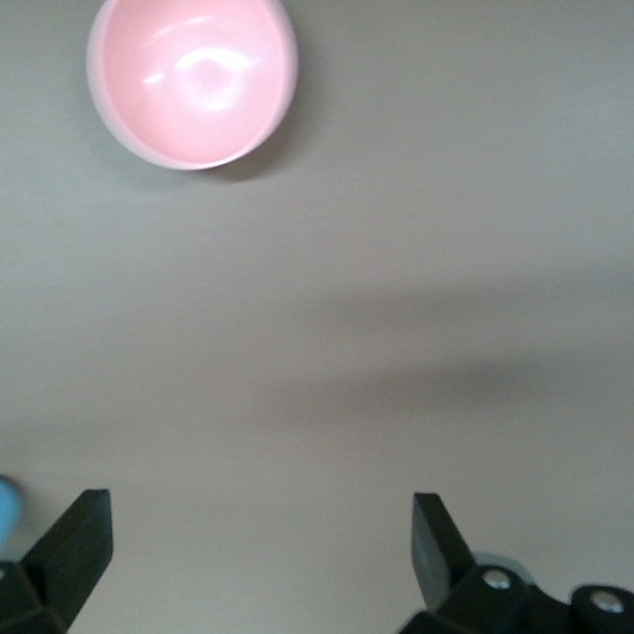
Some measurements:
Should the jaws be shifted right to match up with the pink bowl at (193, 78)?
no
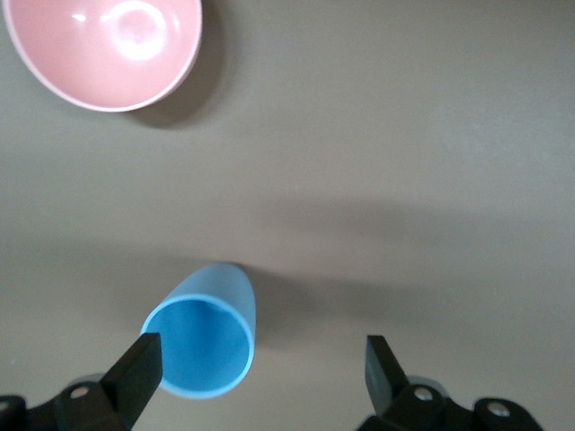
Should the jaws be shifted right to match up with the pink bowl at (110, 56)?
no
